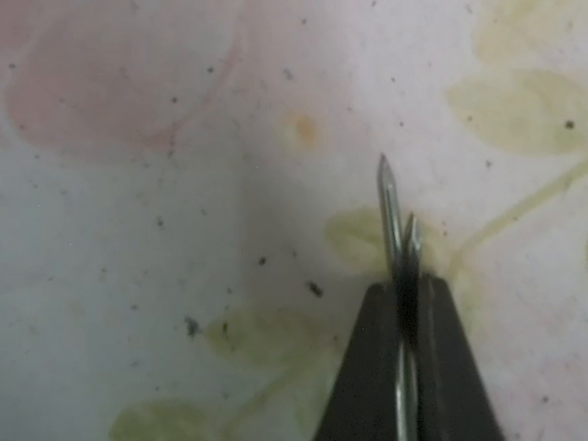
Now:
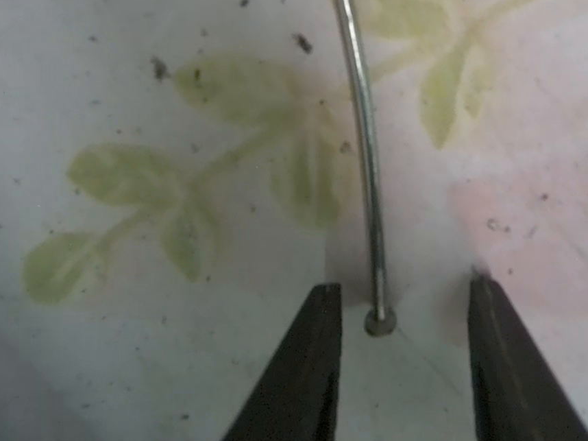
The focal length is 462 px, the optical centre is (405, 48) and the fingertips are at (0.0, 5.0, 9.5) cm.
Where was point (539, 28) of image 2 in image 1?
[510, 251]
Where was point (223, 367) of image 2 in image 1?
out of view
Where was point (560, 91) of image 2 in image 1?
[539, 301]
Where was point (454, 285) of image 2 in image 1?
out of view
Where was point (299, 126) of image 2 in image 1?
[316, 362]
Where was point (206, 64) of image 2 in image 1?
[232, 318]
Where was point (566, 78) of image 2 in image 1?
[542, 290]
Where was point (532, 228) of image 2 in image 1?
[540, 431]
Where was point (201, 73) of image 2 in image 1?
[228, 325]
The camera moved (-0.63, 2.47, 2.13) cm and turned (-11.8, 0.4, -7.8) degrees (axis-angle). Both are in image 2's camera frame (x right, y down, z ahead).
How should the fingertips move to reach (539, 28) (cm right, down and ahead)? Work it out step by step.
In image 1: (510, 251)
Lens distortion: small, but non-square pixels can throw off triangulation
Estimated depth ≈ 8.1 cm
Right of the camera = (x - centre x) · depth / focal length = (539 - 405) · 8.1 / 462 = 2.3 cm
Down from the camera = (y - centre y) · depth / focal length = (28 - 48) · 8.1 / 462 = -0.4 cm
Offset = (right, down, depth) - fingertips = (2.3, -0.4, 8.1) - (0.0, 5.0, 9.5) = (2.3, -5.4, -1.4) cm
Would closing now pinch that exact spot? no
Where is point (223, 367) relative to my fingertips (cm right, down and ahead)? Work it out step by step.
In image 1: out of view, so can't triangulate
Estimated depth ≈ 10.9 cm
Right of the camera ≈ -4.3 cm
Down from the camera ≈ 7.0 cm
Offset = (right, down, depth) - fingertips = (-4.3, 7.0, 10.9) - (0.0, 5.0, 9.5) = (-4.3, 2.0, 1.4) cm
Would closing now pinch that exact spot? no
